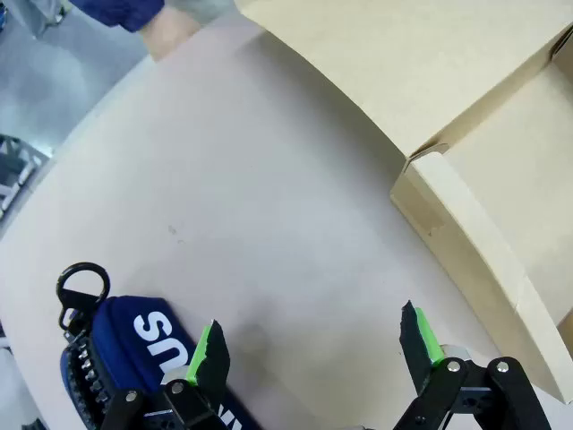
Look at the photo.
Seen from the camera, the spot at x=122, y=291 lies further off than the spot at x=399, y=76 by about 98 millimeters.
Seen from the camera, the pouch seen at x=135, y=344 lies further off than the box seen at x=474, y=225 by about 39 millimeters.
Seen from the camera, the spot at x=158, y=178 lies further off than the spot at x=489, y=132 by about 45 millimeters.
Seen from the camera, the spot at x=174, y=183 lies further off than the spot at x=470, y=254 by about 113 millimeters.
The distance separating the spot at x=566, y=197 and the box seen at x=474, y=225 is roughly 165 millimeters.
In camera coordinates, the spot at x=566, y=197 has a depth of 209 millimeters.
